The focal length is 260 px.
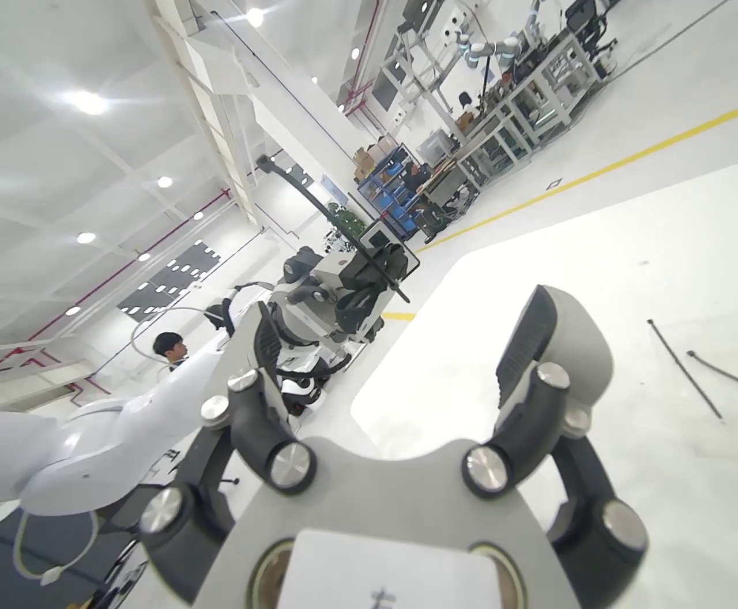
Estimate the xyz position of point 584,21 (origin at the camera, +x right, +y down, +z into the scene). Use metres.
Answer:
(2.474, -3.374, 3.279)

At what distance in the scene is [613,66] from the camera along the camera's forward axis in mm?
3267

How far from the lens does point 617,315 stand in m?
0.322

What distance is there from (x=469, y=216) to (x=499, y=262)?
3.191 metres

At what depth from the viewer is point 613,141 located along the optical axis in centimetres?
214.3

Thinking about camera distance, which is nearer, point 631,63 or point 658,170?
point 658,170

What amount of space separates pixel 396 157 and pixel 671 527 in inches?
182.09

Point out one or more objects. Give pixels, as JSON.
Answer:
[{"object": "zip tie", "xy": [313, 203]}]

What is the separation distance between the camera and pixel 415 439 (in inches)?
16.26

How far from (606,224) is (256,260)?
6.703 meters

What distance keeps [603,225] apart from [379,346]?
2.364 meters

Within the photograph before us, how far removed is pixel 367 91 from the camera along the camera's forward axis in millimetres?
5459

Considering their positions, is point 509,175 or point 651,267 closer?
point 651,267

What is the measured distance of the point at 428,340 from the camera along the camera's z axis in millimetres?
620

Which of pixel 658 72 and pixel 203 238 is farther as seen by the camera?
pixel 203 238

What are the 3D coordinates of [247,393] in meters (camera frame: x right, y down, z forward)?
(-0.043, 0.033, 0.077)

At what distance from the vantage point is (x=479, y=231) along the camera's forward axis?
9.609 feet

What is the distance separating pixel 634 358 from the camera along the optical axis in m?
0.273
